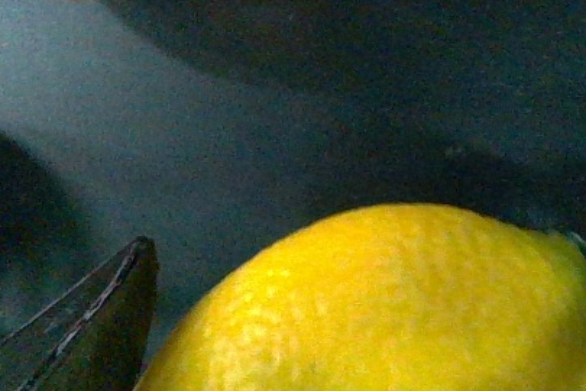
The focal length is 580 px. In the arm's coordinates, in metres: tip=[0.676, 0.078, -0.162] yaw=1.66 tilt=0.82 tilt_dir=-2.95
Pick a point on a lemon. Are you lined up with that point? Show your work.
Lemon: at (411, 338)
Where the gripper would land if lowered straight down: (381, 260)
Gap right in the picture ≈ 0.005 m
Gap up in the picture ≈ -0.011 m
Picture right, in the arm's axes = (cos(yaw), sin(yaw)) = (cos(1.66), sin(1.66)) = (-0.089, 0.996)
Picture up, in the arm's axes = (-sin(yaw), cos(yaw)) = (-0.996, -0.089)
Move = gap right × picture right + gap up × picture up = 0.005 × (-0.089, 0.996) + (-0.011) × (-0.996, -0.089) = (0.011, 0.006) m
Goal = tip + move = (0.676, 0.078) + (0.011, 0.006) = (0.687, 0.084) m
Length of the move = √(0.011² + 0.006²) = 0.013 m
Lined up (within 0.02 m)? 0.013 < 0.02, so yes
